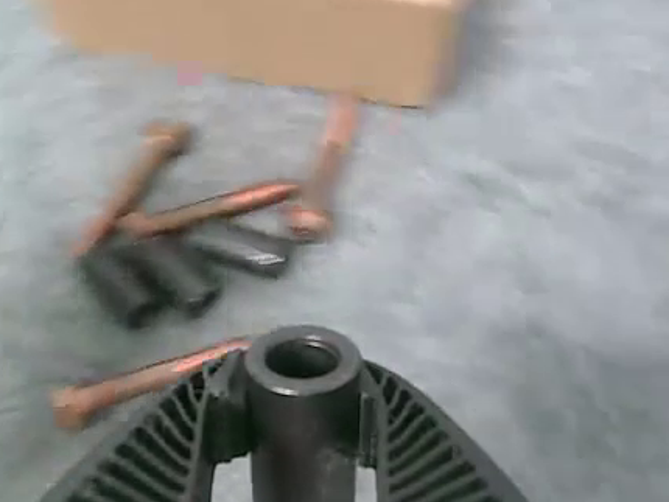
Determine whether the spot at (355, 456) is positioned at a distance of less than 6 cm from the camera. No
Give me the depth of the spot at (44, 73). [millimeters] 342
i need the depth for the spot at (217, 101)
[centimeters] 33.0
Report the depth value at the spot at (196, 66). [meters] 0.327
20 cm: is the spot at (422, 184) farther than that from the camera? Yes
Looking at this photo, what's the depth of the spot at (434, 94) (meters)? 0.307
